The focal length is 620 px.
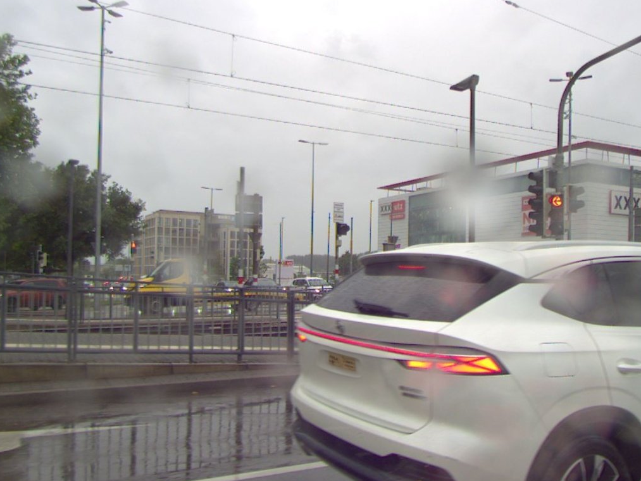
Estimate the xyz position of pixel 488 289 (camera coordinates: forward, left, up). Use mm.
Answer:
(2903, -795, -223)

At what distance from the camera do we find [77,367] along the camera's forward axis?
716cm

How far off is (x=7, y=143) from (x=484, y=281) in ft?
132

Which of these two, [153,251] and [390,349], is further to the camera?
[153,251]

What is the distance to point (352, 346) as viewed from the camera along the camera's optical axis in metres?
3.16

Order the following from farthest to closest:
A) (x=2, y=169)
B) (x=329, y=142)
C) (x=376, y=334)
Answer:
(x=2, y=169) > (x=329, y=142) > (x=376, y=334)

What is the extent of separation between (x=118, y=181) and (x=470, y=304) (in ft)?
178

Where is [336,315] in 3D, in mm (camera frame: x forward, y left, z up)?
(3271, -90, -381)

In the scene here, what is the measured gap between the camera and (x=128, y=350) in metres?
7.59

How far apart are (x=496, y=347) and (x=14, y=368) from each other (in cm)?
588

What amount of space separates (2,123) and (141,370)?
30.0 m

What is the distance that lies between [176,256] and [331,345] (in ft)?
77.7

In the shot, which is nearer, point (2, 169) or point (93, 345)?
point (93, 345)

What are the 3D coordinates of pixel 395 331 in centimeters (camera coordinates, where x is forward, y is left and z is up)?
(287, -35, -41)

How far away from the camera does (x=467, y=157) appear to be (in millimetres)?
10565

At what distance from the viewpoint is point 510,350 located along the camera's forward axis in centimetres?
275

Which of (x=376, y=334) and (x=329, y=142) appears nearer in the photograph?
(x=376, y=334)

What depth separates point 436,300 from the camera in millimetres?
2982

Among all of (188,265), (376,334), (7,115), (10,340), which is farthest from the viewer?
(7,115)

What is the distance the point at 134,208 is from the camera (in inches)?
2109

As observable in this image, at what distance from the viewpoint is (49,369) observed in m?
7.00

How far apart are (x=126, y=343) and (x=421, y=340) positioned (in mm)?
6807

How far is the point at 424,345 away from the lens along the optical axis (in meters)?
2.80
